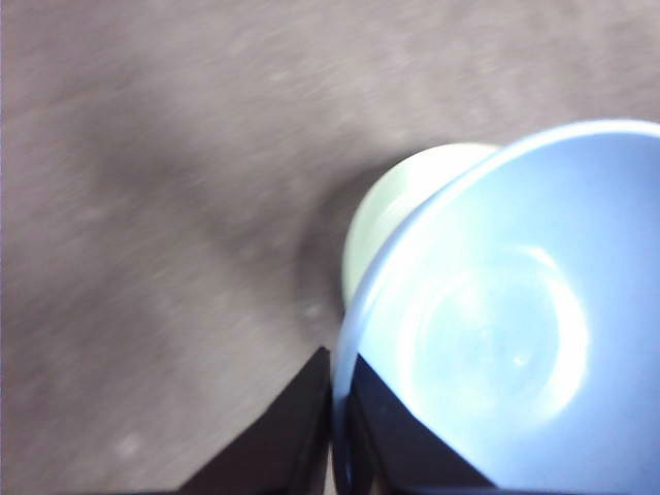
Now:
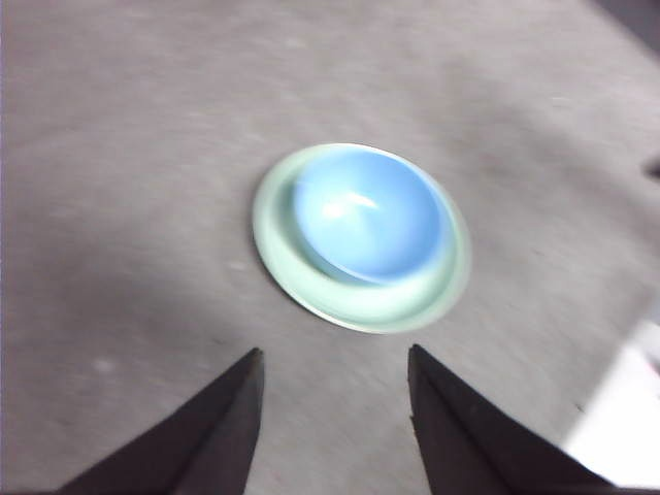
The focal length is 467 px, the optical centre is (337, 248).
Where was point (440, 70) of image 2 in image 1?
[610, 36]
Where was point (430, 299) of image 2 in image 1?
hidden
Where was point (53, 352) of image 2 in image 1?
[63, 418]
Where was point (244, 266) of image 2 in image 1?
[319, 312]
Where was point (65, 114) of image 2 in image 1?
[106, 64]
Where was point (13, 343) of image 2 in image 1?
[14, 401]
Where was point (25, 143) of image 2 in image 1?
[49, 104]
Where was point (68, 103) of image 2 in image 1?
[111, 47]
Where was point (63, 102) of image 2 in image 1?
[104, 45]
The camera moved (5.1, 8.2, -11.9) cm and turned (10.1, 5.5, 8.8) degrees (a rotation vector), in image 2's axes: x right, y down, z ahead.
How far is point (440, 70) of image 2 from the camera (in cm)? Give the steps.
Same point in image 1: (610, 36)
Lens distortion: small
With the camera's turn undone = (610, 36) rotated by (-10.1, -5.5, -8.8) degrees = (513, 105)
Parallax in x = 513 - 440 = 73 px
Pixels from centre = 513 - 337 = 176 px
Depth = (focal length * move right - pixels from centre * move ahead) / parallax = (467 * 5.1 - 176 * (-11.9)) / 73 = (2381.7 - (-2094.4)) / 73 = 4476.1 / 73 = 61.3 cm
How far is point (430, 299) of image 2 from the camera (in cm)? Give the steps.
Same point in image 1: hidden, so can't triangulate
Depth by eye ≈ 44.2 cm
